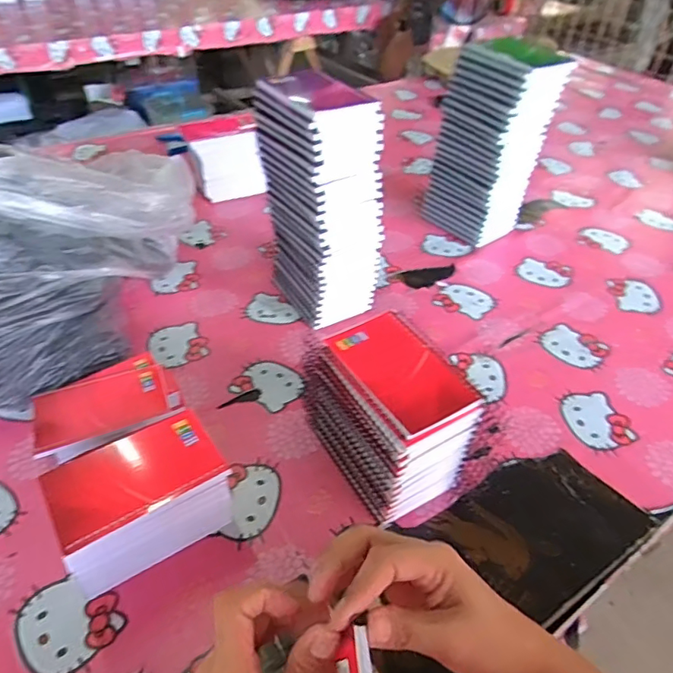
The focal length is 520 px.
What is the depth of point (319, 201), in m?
0.616
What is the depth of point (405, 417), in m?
0.454
